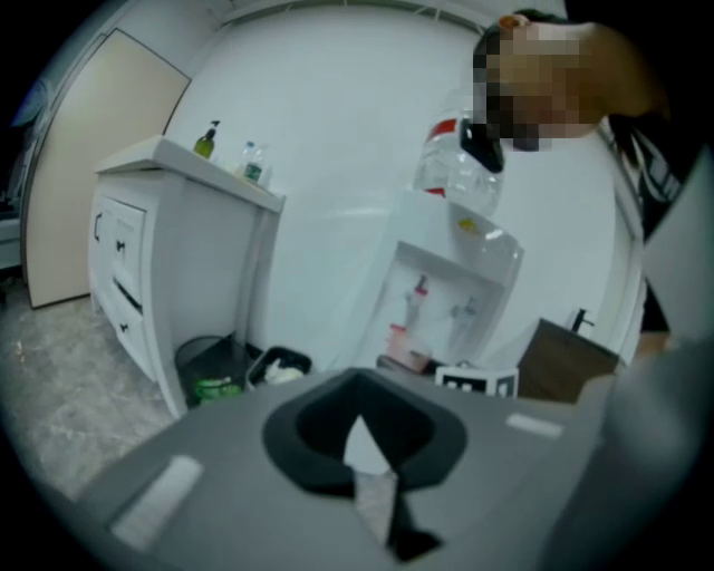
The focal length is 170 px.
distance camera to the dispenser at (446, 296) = 13.1 in
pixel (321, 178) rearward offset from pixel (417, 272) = 11.9 in
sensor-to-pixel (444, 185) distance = 14.0 in
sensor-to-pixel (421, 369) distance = 10.2 in
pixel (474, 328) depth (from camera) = 13.4 in
